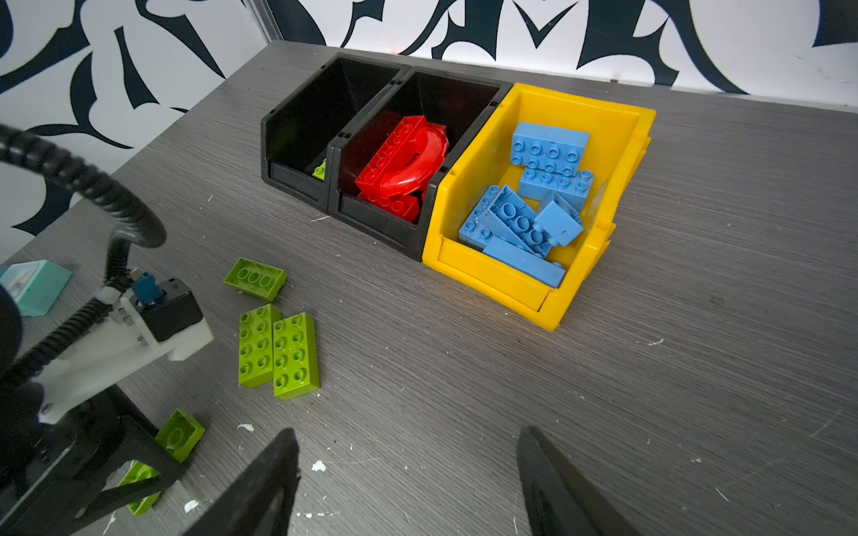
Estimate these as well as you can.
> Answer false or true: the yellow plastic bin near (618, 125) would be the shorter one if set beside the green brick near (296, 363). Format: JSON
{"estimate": "false"}
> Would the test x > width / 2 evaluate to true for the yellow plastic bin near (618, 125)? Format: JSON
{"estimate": "yes"}
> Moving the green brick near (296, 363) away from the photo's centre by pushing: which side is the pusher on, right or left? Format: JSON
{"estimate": "right"}
